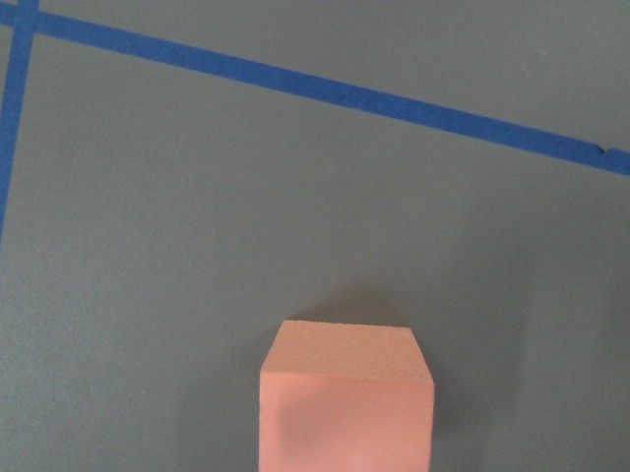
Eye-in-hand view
Does the gap between the lens and point (613,193) exceed 50 cm? True or false? False.
Distance between point (327,284) and point (613,193) please
[centimetres] Leave out the unit. 12.5
Quick one: depth of point (327,284) in centimetres? Leave out the unit. 20.1
Quick sanity check: point (434,410) more than 40 cm out from the camera? True or false? False.
What's the depth to point (89,316) in centimetres? Leave out the unit. 21.1
I need the actual distance from point (604,281) to point (422,238), not the on-screen one. [centimetres] Leave out the unit. 7.9
How much distance separates the camera from point (483,354) in centimetres? Leave out the unit. 20.1
